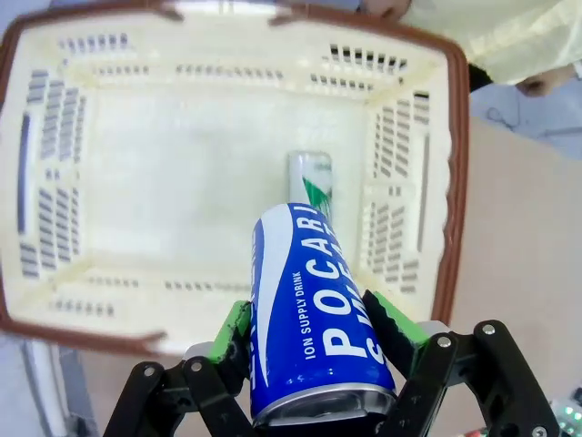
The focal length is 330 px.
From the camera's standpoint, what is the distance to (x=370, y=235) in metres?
0.39

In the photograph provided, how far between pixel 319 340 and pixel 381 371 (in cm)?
2.3

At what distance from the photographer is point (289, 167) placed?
14.82 inches

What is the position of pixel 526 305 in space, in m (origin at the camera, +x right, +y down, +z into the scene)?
(0.453, 0.157, 0.511)

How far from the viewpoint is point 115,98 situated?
0.36 metres

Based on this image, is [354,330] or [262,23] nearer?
[354,330]

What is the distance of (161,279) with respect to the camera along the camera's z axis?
367 mm

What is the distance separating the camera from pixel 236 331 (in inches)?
4.92

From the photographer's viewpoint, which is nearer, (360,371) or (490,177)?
(360,371)

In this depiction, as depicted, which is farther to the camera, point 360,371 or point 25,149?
point 25,149

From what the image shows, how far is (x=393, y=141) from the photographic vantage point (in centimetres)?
34.1

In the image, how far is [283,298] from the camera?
12.6 cm

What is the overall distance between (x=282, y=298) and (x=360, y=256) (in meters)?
0.31

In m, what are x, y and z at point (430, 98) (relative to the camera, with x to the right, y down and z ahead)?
(0.123, -0.111, 0.261)

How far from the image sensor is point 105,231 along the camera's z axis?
382 millimetres

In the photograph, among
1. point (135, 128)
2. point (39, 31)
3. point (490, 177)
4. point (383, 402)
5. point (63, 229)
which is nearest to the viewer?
point (383, 402)

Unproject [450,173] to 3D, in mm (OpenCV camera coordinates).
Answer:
(124, -40, 235)

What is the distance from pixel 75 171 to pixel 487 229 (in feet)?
1.99

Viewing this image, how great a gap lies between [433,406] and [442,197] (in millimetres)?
202

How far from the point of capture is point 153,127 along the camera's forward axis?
1.241 feet

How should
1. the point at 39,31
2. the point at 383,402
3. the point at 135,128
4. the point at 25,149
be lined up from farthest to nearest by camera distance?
1. the point at 135,128
2. the point at 25,149
3. the point at 39,31
4. the point at 383,402

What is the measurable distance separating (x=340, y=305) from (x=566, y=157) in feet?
2.25

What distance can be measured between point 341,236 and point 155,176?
0.25m
